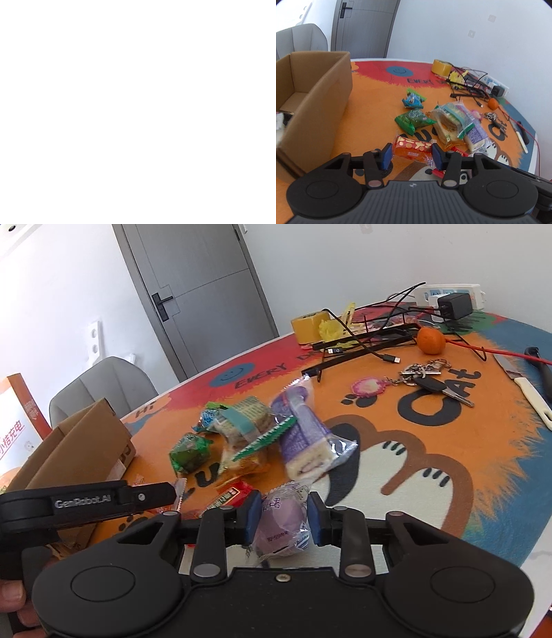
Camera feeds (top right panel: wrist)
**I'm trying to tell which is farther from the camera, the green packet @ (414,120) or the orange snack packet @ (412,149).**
the green packet

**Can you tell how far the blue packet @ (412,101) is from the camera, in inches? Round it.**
10 in

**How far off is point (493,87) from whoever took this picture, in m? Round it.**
0.49 m

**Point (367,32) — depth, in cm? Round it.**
146 cm

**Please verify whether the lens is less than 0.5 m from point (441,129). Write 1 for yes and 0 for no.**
1

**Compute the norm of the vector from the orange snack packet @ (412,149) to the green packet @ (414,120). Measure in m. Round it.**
0.08 m

